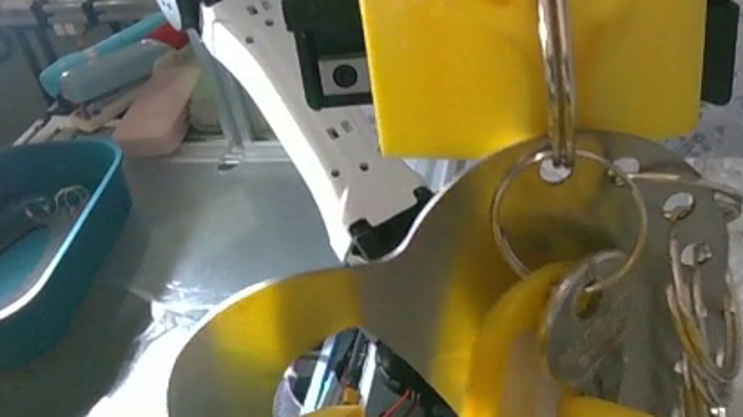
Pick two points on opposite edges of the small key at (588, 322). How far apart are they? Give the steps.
Physical size: about 1.8 cm
Endpoints: (572, 389), (607, 250)
Size in pixels = sqrt((607 - 572)^2 + (389 - 250)^2) = 143 px
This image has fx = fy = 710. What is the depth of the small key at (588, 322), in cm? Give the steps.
Depth = focal length * physical size / size in pixels = 710 * 1.8 / 143 = 8.9 cm
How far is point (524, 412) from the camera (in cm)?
8.6
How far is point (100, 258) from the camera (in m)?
0.640
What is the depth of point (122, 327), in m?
0.588
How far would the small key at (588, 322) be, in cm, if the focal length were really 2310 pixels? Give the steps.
Depth = focal length * physical size / size in pixels = 2310 * 1.8 / 143 = 29.1 cm
